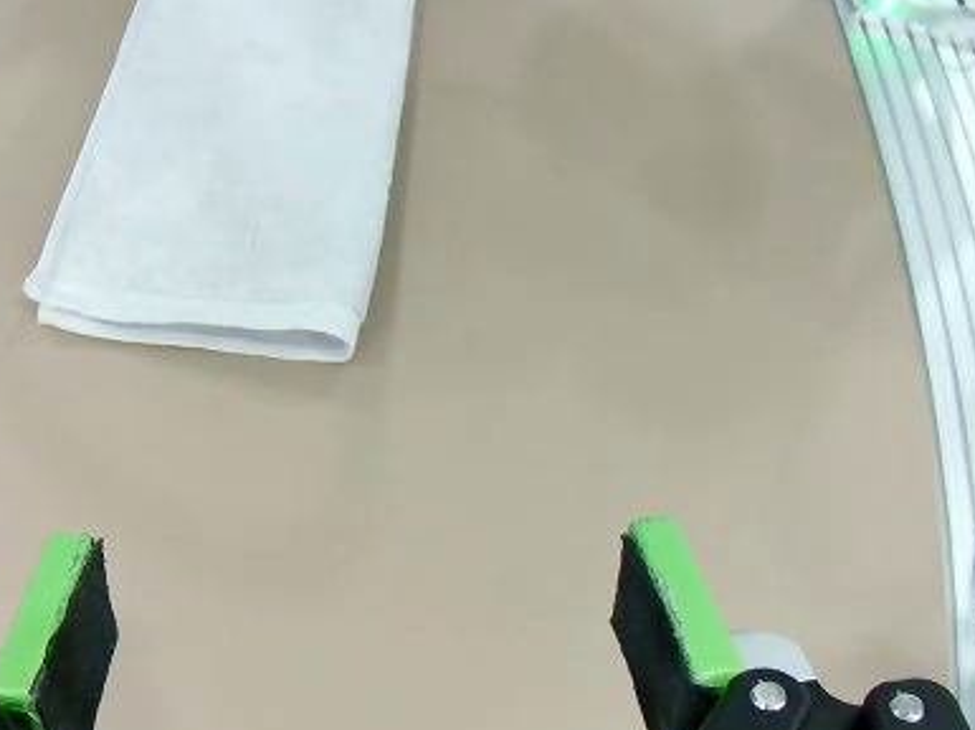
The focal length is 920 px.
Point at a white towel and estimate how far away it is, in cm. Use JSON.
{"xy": [221, 216], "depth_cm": 48.9}
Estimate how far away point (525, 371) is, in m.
0.458
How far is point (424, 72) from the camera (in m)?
0.543
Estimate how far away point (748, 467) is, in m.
0.438
